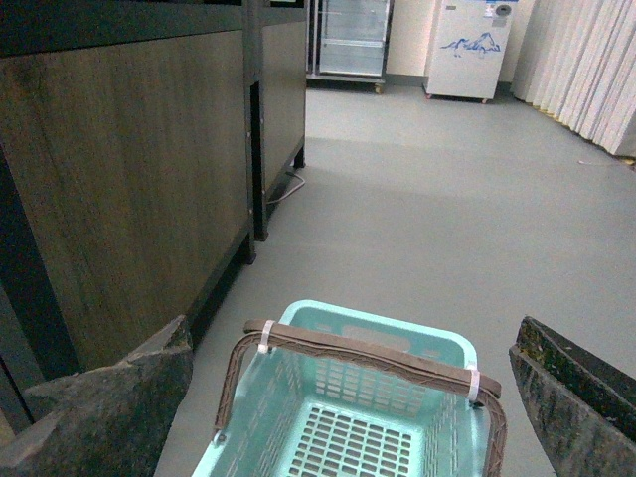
how far the turquoise basket at (397, 326) from the spot at (130, 179)
Round it.

42 cm.

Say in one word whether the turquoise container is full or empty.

Empty

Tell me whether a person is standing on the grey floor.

No, nobody is there.

How far away from the viewer does the spot at (130, 179) sit? Round it.

47 cm.

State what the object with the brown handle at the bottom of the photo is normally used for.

It is normally used for carrying items, such as shopping.

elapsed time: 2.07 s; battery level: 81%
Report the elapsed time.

The elapsed time is 2.07 s.

